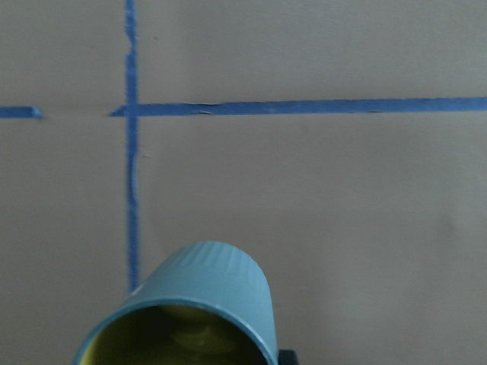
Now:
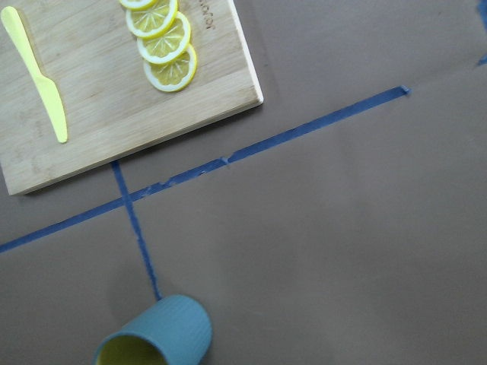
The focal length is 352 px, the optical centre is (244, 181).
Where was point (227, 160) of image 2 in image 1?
out of view
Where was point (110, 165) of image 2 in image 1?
out of view
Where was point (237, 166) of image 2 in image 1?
out of view
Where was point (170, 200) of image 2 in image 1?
out of view
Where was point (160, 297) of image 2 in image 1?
out of view
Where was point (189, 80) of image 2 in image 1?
out of view
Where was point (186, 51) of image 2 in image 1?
out of view
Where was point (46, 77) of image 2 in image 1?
out of view
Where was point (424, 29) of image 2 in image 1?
[75, 57]
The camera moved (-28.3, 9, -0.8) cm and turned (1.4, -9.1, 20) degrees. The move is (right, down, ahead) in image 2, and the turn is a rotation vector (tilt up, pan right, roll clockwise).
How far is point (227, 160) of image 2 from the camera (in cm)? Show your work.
Match in image 1: out of view, so can't triangulate
Depth ≈ 37.5 cm
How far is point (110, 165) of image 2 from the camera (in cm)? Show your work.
Match in image 1: out of view, so can't triangulate
Depth ≈ 41.1 cm
